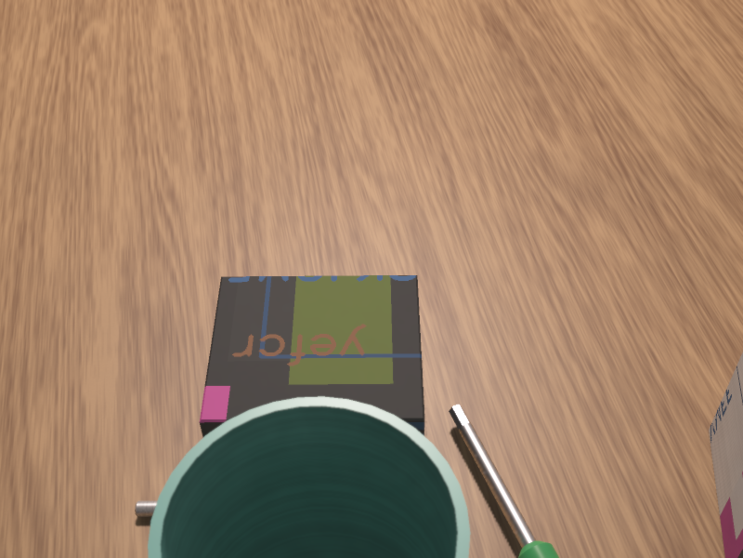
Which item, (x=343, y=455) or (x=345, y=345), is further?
(x=345, y=345)

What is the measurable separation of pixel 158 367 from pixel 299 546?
12.5cm

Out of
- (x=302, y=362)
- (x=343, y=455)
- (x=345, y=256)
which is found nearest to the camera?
(x=343, y=455)

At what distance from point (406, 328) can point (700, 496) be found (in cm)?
12.9

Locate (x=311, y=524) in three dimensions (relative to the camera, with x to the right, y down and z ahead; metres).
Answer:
(-0.019, 0.078, 0.297)

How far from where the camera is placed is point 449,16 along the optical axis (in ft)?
1.942

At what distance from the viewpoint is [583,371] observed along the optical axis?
395 mm

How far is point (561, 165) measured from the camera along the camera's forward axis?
19.26 inches

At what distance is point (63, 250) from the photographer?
448mm

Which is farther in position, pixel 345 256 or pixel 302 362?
pixel 345 256

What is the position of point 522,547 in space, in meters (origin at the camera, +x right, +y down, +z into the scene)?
(0.053, 0.095, 0.331)

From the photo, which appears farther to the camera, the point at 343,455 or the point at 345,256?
the point at 345,256

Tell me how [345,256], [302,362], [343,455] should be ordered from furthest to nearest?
[345,256]
[302,362]
[343,455]

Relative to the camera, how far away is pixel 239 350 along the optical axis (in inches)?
14.54

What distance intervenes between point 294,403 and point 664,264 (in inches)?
9.74

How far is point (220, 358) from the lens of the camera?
1.202 feet

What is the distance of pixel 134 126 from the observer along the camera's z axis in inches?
20.29

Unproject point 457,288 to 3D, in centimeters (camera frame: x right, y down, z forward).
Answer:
(3.9, 0.4, 42.8)

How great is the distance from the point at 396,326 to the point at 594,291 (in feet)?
0.346

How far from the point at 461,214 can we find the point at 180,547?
10.19 inches

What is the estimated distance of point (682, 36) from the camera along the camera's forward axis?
0.573 meters

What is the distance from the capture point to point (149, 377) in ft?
1.294

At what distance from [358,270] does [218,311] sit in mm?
80
